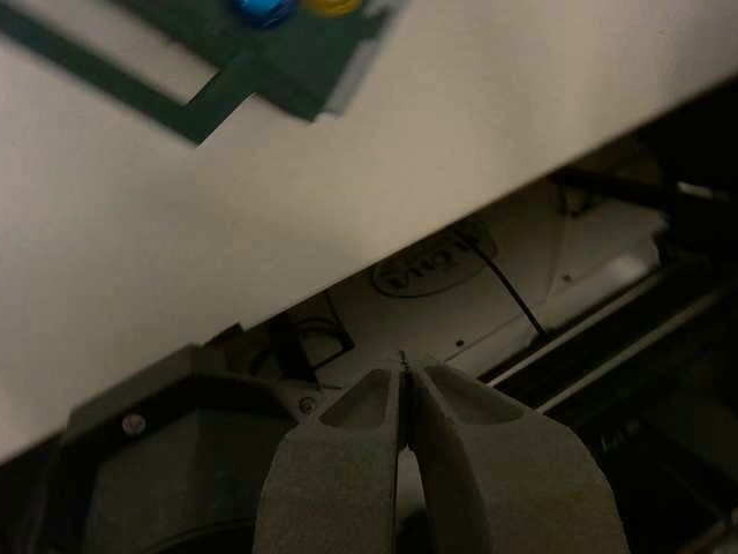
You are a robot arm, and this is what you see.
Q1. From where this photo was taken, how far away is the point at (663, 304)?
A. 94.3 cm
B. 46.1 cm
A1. B

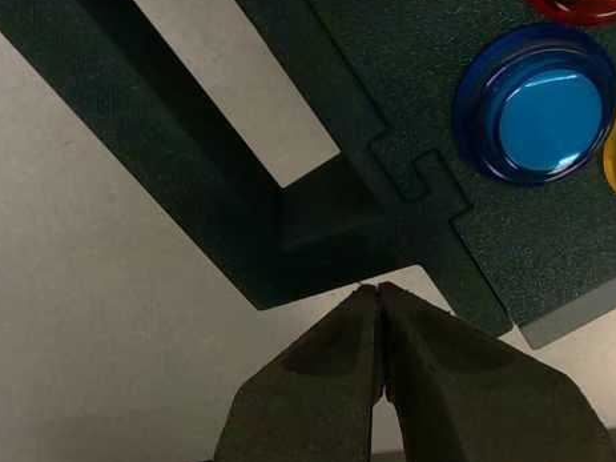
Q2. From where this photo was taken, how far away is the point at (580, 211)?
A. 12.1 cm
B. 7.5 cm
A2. A

